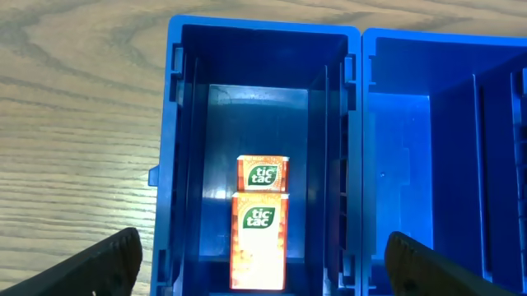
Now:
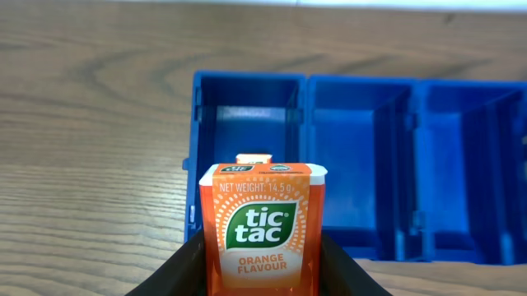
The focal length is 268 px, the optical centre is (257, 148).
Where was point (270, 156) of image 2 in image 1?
[287, 160]
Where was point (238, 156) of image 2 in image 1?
[241, 158]
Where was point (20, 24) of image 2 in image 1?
out of view
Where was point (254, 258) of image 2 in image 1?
out of view
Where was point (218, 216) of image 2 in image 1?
moved
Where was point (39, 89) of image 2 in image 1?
out of view
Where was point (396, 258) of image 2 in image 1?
out of view
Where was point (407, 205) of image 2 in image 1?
[509, 242]
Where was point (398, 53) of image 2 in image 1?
[463, 14]
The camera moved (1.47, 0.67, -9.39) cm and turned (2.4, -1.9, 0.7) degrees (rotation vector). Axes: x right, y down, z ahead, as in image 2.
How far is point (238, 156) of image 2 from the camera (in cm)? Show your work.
Same point in image 1: (241, 158)
Lens distortion: small
Without the rotation = (241, 158) rotated by (-2.4, 1.9, -0.7) degrees = (250, 169)
Disparity in y = 169 - 156 = 13 px
Pixels from centre = 169 - 148 = 21 px
Depth = (focal length × move down - pixels from centre × move ahead) / disparity = (268 × 0.67 - 21 × (-9.39)) / 13 = (179.56 - (-197.19)) / 13 = 376.75 / 13 = 29.0 cm
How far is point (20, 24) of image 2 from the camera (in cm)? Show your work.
Same point in image 1: out of view, so can't triangulate
Depth ≈ 32.4 cm
